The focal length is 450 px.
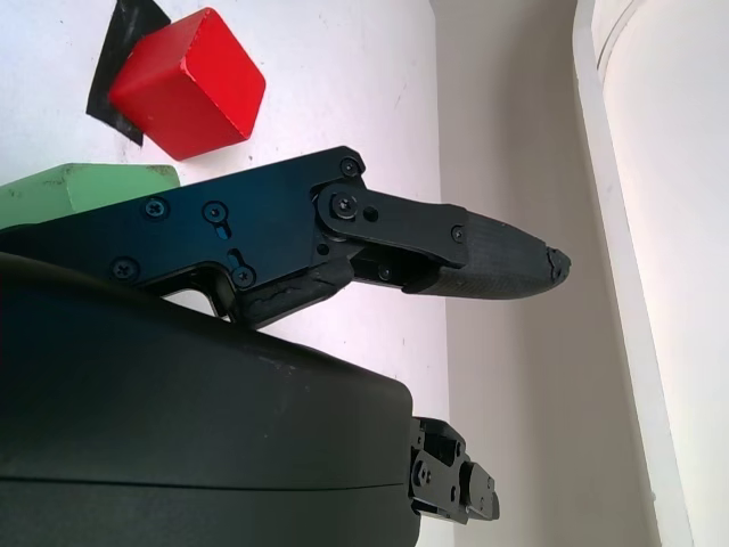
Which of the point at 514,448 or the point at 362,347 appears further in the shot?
the point at 514,448

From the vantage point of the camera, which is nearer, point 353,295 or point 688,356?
point 353,295

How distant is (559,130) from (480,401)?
1.766 ft

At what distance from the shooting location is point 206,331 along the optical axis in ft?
0.21

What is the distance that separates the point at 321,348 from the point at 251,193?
0.28 metres

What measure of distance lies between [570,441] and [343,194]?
681 millimetres

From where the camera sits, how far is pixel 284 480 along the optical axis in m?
0.07

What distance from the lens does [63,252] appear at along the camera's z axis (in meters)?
0.07

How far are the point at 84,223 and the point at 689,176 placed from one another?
0.97 m

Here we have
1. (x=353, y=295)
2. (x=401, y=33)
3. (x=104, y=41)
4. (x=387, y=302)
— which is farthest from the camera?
(x=401, y=33)

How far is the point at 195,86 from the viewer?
0.649 feet

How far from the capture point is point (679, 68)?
863mm

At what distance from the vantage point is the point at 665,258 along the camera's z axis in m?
0.77

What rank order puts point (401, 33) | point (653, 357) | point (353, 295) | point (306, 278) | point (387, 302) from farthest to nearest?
1. point (401, 33)
2. point (653, 357)
3. point (387, 302)
4. point (353, 295)
5. point (306, 278)

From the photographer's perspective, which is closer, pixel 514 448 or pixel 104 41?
pixel 104 41

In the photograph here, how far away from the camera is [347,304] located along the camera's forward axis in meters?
0.41

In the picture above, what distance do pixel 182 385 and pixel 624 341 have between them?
0.68 meters

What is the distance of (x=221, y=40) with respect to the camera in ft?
0.71

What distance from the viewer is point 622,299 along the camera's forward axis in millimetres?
650

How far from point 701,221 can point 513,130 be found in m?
0.37

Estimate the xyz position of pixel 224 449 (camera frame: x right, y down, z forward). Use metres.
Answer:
(-0.021, 0.025, 0.064)

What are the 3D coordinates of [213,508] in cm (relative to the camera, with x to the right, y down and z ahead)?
(-2.2, 3.2, 6.1)

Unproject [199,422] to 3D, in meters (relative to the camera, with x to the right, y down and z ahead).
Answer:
(-0.024, 0.020, 0.062)
